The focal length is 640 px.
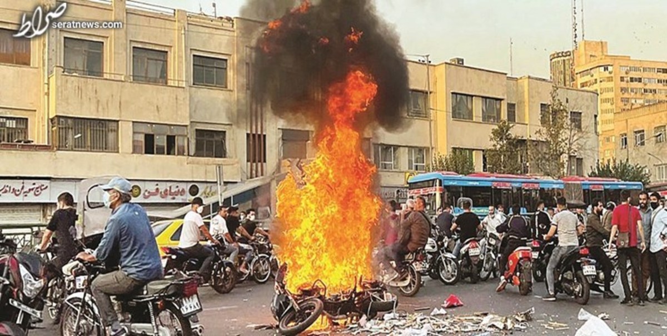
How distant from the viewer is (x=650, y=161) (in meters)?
56.3

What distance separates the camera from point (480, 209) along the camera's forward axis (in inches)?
1045

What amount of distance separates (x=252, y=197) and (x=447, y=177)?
8437 millimetres

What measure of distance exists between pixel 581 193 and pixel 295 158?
2244 cm

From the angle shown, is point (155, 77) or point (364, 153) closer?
point (364, 153)

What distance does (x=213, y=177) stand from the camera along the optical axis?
98.9 feet

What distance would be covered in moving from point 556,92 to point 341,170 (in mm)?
34175

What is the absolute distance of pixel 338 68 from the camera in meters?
9.62

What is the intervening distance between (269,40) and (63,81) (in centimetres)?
1921

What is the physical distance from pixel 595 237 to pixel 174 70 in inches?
906

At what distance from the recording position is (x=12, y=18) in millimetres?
26672

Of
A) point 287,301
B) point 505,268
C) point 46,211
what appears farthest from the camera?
point 46,211

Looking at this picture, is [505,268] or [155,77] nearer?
[505,268]

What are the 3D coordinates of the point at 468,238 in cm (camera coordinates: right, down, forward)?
(288, 151, 1370)

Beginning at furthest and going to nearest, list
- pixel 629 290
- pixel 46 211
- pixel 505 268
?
pixel 46 211, pixel 505 268, pixel 629 290

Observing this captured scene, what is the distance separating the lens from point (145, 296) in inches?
247

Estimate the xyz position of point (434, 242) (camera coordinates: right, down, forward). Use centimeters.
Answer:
(211, 154, 1334)

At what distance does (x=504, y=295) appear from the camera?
11.8m

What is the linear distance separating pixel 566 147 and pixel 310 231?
1259 inches

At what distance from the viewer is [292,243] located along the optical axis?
8.90m

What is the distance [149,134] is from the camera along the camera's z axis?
95.2 feet

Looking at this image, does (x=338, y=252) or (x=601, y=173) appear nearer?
(x=338, y=252)

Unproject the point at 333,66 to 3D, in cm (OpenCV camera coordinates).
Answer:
(0, -152, 963)
